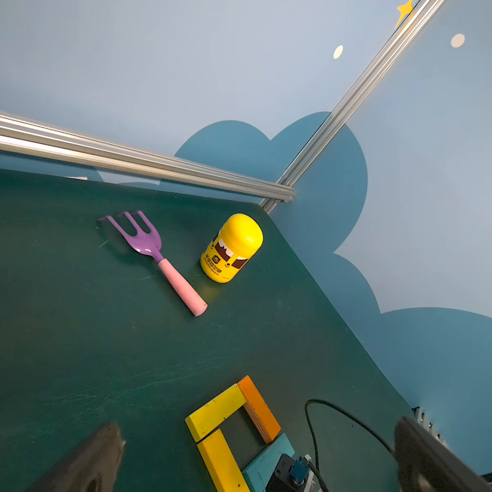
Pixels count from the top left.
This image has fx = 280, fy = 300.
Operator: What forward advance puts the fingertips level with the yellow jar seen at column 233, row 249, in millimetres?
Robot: The yellow jar seen at column 233, row 249 is 349mm ahead.
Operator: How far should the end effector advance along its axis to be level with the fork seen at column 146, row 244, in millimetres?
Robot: Approximately 328mm.
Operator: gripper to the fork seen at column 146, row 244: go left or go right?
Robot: From what I can see, left.
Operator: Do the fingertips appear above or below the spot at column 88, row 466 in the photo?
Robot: The fingertips appear above the spot at column 88, row 466 in the photo.
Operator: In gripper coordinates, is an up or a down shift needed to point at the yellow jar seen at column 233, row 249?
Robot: Move down.
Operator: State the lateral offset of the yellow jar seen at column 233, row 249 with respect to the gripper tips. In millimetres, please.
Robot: It's 40mm to the left.
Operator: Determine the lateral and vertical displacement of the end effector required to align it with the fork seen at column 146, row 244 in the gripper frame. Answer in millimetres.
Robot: It's 170mm to the left and 81mm down in the gripper's frame.
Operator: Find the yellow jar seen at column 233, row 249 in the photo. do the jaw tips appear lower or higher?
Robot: The jaw tips are lower in the photo.
